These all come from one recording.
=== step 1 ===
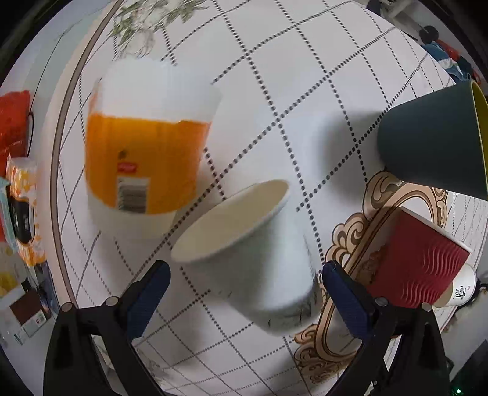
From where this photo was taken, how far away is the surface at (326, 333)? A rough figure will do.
about 7in
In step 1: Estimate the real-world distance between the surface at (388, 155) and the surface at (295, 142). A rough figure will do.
about 3in
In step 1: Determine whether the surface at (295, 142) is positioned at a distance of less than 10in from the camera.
yes
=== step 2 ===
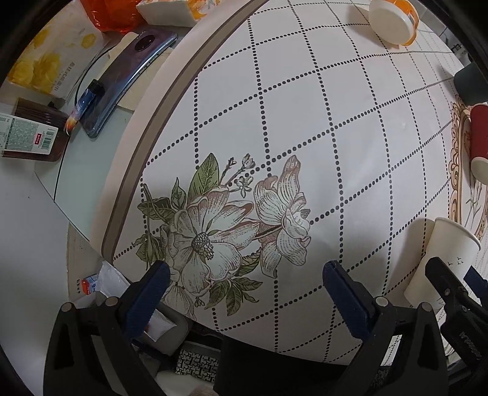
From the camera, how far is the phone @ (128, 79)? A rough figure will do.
about 5in
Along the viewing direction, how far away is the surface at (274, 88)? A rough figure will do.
about 5in
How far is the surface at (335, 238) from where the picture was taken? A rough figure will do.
about 5in
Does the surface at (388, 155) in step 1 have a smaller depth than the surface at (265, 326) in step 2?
yes
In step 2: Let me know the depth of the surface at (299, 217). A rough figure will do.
about 5in
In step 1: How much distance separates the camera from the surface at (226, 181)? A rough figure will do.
about 6in
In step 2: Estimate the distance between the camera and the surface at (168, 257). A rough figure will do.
about 6in
